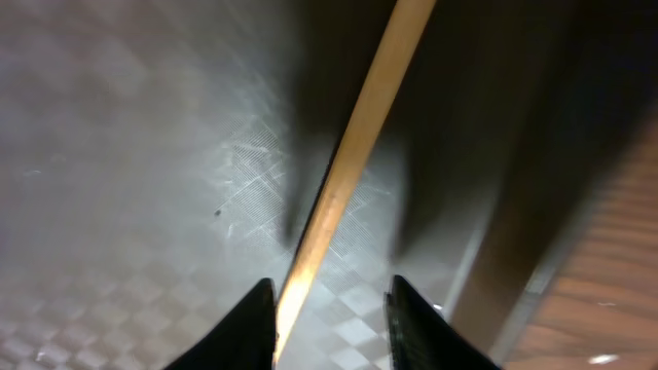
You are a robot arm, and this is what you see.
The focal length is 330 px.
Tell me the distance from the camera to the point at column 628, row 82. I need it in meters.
Approximately 0.074m.
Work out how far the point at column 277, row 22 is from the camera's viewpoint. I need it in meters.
Depth: 0.075m.
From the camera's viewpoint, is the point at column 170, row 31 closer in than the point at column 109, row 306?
Yes
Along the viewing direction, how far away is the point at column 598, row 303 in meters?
That's 0.108m.
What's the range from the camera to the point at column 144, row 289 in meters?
The camera is 0.123m from the point at column 144, row 289.
